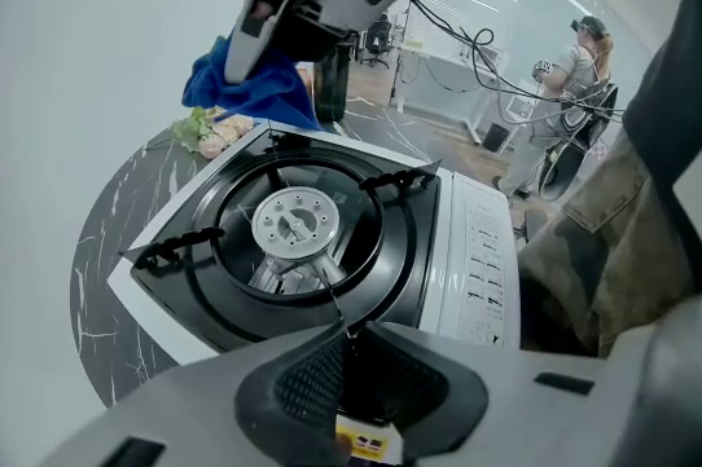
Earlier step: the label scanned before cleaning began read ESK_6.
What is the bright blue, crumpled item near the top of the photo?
It looks like a blue cloth or towel.
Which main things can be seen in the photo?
Gas stove, blue cloth, flowers, round table, cables, people, gripper
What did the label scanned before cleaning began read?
ESK_6
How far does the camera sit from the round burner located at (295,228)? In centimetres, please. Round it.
Maybe 15cm.
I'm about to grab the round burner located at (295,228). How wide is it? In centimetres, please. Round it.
Looks like 7cm.
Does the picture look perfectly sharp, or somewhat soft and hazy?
Somewhat soft and hazy
